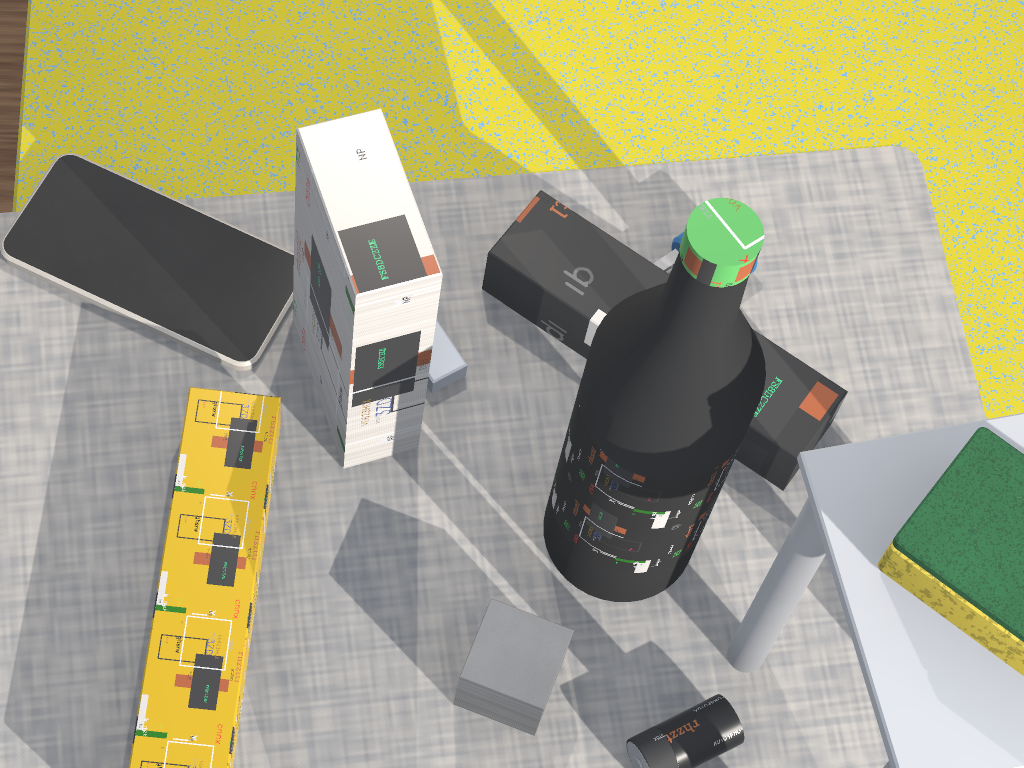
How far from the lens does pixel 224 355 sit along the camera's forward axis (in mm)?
1166

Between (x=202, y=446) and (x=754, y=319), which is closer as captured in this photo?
(x=202, y=446)

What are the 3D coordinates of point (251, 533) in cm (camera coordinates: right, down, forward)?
(-12.3, 7.1, 109.4)

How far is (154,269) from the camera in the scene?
1.18m

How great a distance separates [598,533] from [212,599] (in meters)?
0.18

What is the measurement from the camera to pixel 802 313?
3.992 ft

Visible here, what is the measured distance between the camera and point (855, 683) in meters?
1.13

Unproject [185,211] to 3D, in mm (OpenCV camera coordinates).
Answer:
(-169, -89, 1199)

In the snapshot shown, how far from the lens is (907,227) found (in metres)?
1.25

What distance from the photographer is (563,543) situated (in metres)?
1.11

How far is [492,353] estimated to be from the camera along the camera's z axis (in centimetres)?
118.9

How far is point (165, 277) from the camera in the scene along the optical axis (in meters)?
1.18

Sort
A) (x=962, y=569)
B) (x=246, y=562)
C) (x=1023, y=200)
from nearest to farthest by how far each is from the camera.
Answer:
1. (x=962, y=569)
2. (x=246, y=562)
3. (x=1023, y=200)

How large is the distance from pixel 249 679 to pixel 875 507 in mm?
333

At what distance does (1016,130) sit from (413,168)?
0.34 meters

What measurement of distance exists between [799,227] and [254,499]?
1.111ft

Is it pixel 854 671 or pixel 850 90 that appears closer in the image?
pixel 854 671
